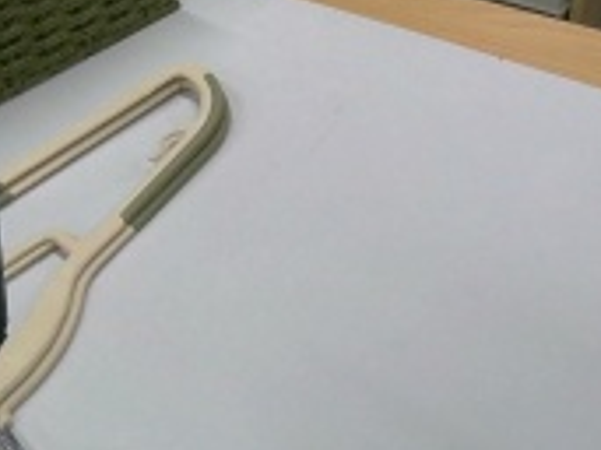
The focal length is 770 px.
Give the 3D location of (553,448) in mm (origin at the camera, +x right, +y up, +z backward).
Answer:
(85, -75, -272)

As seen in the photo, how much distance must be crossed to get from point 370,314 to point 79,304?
0.413 feet

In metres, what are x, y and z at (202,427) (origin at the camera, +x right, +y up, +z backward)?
(-0.037, -0.074, -0.289)

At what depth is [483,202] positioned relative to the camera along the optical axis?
1.196 ft

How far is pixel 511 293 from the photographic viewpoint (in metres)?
0.323

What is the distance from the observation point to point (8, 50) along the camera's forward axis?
450 millimetres

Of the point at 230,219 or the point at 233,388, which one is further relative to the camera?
the point at 230,219

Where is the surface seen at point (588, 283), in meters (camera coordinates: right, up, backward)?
(0.118, -0.023, -0.323)

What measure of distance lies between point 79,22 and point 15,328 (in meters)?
0.232

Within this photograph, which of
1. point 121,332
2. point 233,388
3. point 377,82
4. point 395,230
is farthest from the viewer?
point 377,82

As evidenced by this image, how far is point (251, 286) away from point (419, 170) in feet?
0.358

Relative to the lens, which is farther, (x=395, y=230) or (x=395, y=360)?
(x=395, y=230)

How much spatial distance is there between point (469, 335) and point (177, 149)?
0.580 feet

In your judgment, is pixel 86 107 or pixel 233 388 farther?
pixel 86 107

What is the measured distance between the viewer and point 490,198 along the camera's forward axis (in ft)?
1.199

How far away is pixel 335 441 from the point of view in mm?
280

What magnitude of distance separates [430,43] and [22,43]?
253 millimetres

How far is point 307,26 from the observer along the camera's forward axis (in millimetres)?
505

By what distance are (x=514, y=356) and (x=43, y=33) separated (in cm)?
33.7

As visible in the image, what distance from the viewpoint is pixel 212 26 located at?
1.693 feet

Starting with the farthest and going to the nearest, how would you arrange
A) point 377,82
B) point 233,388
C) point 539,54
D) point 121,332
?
point 539,54 → point 377,82 → point 121,332 → point 233,388

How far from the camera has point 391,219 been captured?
360 millimetres

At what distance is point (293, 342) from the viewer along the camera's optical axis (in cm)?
31.3
